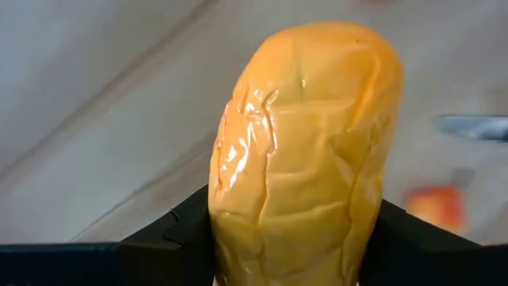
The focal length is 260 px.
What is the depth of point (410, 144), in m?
0.173
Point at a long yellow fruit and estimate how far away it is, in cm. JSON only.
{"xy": [302, 146], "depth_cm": 6.2}
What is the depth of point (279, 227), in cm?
6.6
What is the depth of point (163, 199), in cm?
16.4
